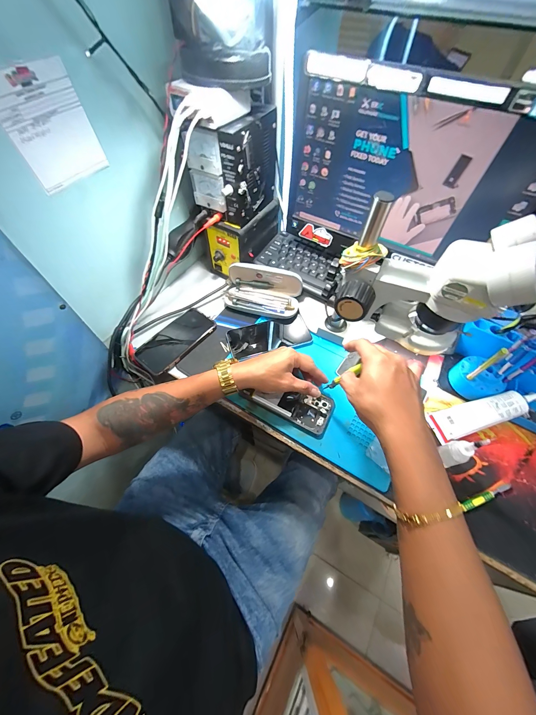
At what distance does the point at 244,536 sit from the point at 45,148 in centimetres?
64.7

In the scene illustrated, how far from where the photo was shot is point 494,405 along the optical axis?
41.9 centimetres

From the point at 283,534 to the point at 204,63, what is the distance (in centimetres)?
76.0

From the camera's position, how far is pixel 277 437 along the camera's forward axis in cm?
44.0

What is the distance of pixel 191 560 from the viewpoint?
1.225 ft

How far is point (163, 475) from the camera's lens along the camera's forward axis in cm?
54.8

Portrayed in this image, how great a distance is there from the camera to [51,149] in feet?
1.065

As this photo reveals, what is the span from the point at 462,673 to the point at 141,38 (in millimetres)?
1167

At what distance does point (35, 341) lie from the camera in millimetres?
405

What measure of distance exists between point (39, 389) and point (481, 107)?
2.457 feet

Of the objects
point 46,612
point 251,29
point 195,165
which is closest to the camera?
point 46,612

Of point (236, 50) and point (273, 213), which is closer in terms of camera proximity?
point (236, 50)

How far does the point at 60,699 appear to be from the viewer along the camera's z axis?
0.539 feet

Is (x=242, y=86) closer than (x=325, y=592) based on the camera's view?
Yes

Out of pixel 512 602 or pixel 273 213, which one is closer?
pixel 273 213

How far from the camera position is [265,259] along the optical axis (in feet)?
1.912

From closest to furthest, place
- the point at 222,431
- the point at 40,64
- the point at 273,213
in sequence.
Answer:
the point at 40,64, the point at 273,213, the point at 222,431

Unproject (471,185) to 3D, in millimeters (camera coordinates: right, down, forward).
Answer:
(285, -241, 363)

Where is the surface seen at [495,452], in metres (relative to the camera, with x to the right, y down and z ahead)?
(0.371, 0.154, 0.423)

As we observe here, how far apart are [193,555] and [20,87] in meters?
0.616

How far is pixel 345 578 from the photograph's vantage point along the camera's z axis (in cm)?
88.7

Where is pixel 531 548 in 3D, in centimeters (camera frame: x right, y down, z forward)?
(35.9, 26.1, 35.4)

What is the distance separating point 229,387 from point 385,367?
0.226 metres
